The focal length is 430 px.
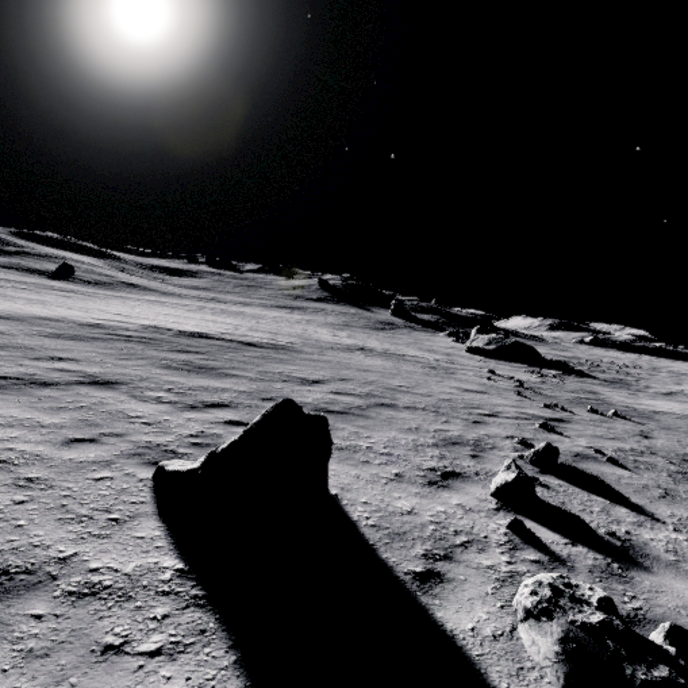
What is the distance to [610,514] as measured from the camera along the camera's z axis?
18.8 ft

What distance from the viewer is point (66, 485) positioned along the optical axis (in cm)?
387

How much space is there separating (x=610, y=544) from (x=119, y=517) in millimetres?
5017

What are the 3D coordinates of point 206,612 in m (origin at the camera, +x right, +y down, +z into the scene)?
(-0.86, 1.67, 2.63)

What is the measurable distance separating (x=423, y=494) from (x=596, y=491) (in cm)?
319

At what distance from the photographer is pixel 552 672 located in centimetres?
265

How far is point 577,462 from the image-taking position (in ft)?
26.3

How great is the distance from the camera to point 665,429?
1330cm

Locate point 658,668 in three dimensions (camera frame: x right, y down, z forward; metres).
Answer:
(1.84, 1.90, 2.54)

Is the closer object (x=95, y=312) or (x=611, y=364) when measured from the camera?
(x=95, y=312)

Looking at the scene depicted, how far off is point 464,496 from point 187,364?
7.98 m

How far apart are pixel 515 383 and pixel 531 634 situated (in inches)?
676

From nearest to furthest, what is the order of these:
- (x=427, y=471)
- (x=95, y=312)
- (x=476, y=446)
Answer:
(x=427, y=471), (x=476, y=446), (x=95, y=312)

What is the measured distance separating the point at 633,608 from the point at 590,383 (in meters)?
27.3

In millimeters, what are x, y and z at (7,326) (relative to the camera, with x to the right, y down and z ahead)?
(-9547, -487, 12027)

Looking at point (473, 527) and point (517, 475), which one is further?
point (517, 475)

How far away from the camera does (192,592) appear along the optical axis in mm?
2783

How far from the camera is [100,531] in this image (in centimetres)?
326

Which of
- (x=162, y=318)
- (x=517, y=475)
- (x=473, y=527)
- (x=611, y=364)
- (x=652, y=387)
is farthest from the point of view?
(x=611, y=364)

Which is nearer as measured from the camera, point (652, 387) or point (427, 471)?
point (427, 471)

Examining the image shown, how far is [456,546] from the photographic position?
410 centimetres

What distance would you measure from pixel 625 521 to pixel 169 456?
575 cm

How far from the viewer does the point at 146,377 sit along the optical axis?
8819 millimetres
